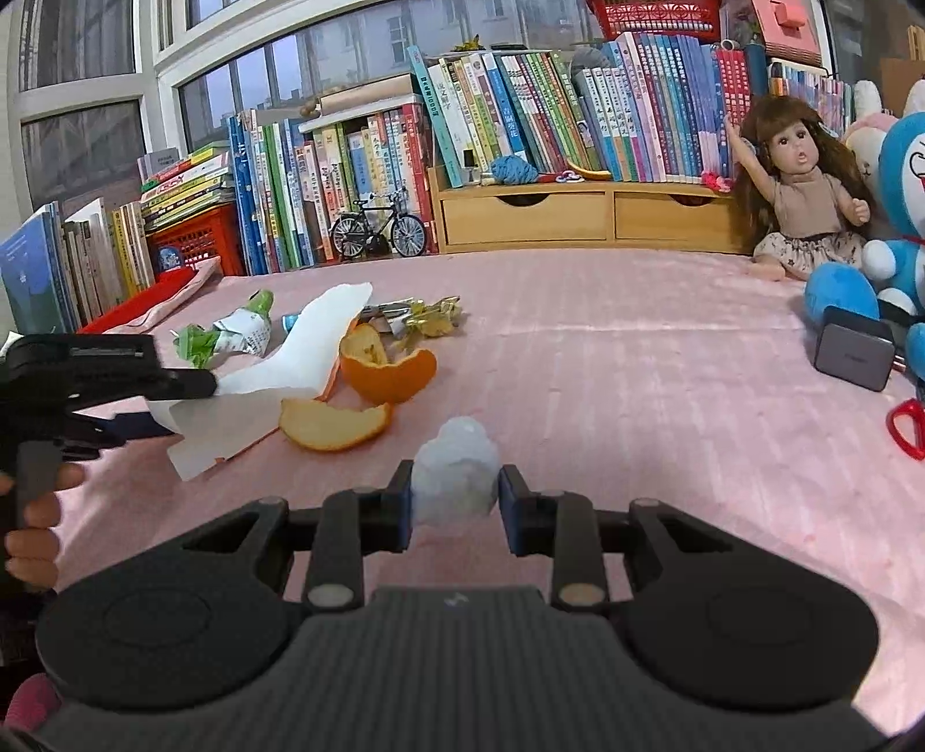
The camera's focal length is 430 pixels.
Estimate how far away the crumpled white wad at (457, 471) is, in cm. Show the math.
Real size ≈ 2.5 cm
Opposite edges: (412, 472), (499, 471)
Size in the image = √((499 − 412)² + (472 − 471)²) = 87 px
Distance from the camera = focal length × real size ÷ size in the image = 430 × 2.5 ÷ 87 = 12.4 cm
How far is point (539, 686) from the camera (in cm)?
3.9
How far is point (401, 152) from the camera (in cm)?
59.9
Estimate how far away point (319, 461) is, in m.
0.231
